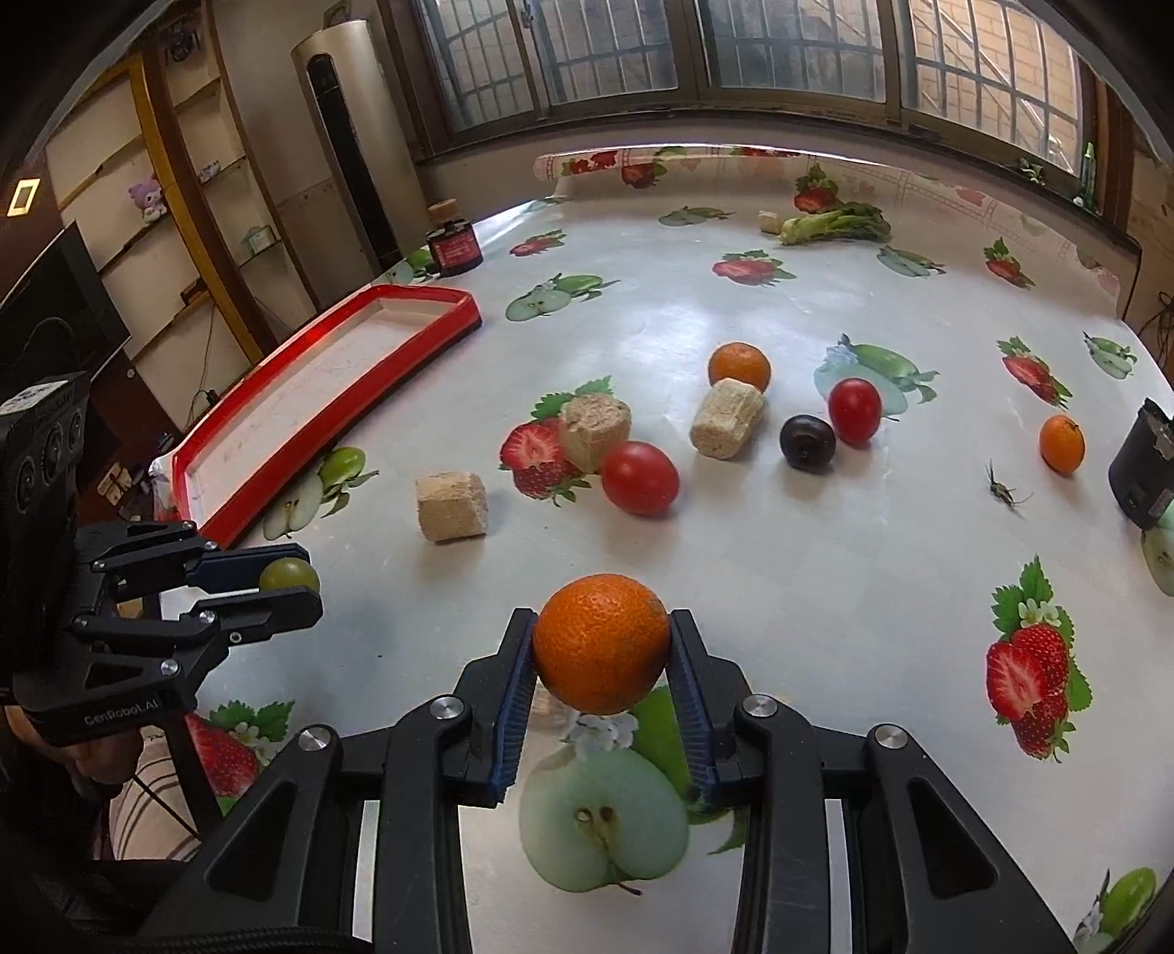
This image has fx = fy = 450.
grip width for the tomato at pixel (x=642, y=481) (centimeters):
3
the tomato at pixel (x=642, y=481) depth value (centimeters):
19
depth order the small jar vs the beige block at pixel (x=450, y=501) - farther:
small jar
